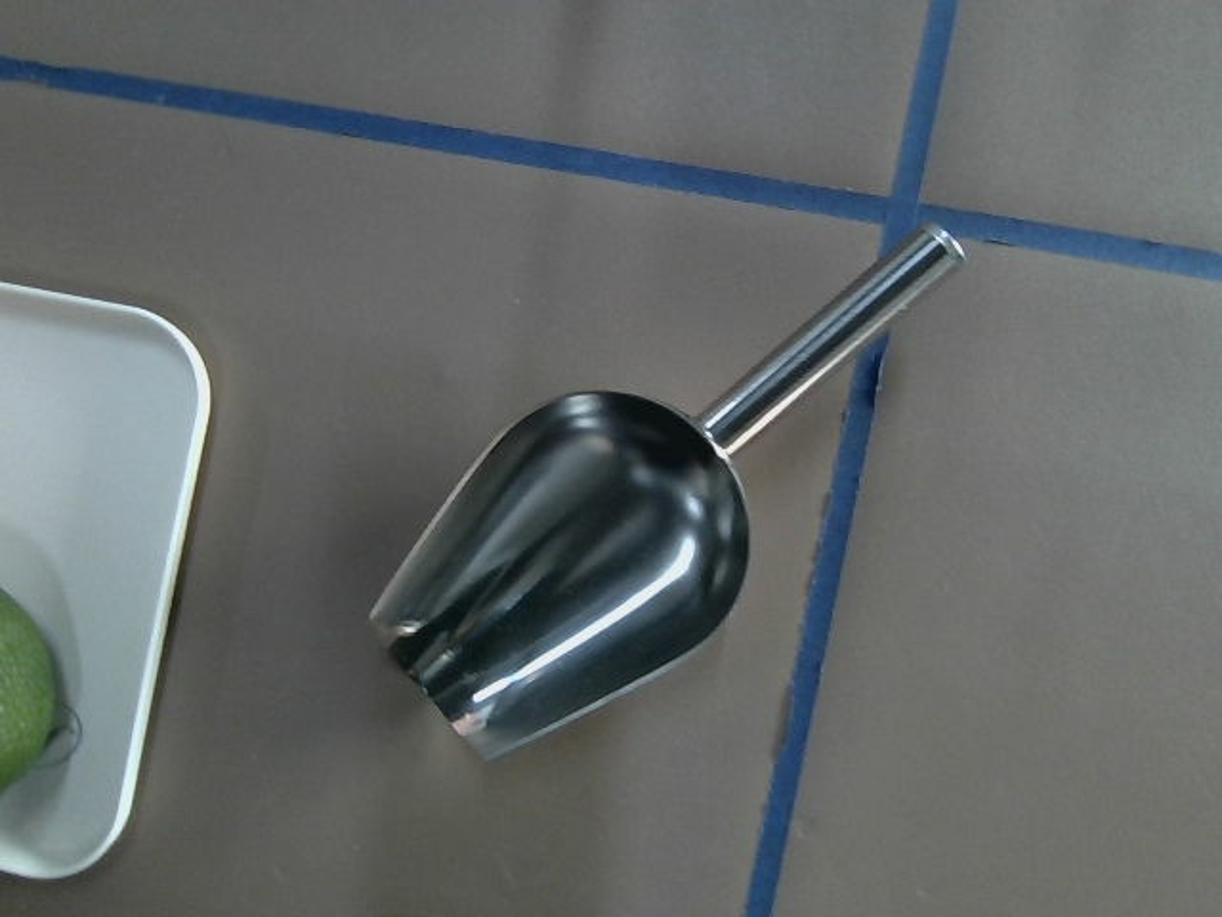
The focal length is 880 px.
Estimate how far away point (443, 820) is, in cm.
34.0
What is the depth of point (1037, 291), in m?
0.32
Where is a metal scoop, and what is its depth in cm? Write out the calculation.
Position in the image: (583, 554)
Endpoints: (412, 679), (889, 322)
Apparent size = √((889 − 412)² + (679 − 322)²) = 596 px
True size ≈ 21.4 cm
Depth = focal length × true size ÷ apparent size = 880 × 21.4 ÷ 596 = 31.6 cm
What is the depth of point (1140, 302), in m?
0.32
